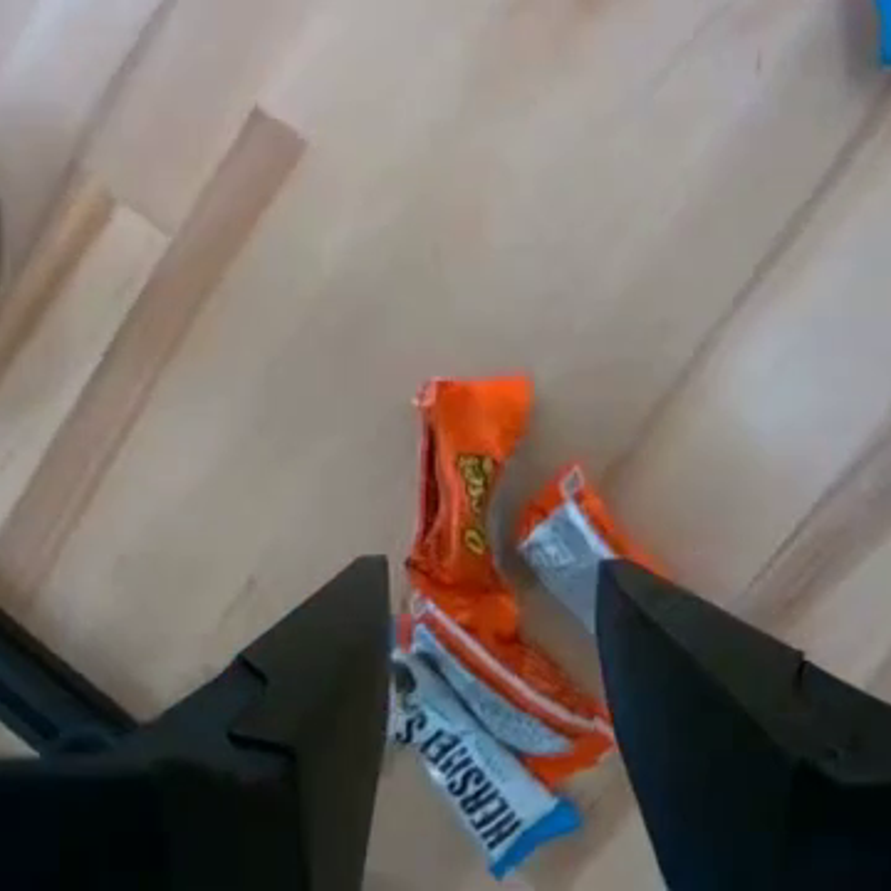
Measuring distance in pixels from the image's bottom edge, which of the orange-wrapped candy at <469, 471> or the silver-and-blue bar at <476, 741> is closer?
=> The silver-and-blue bar
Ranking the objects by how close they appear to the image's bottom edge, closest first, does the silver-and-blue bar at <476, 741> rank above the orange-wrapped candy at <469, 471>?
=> Yes
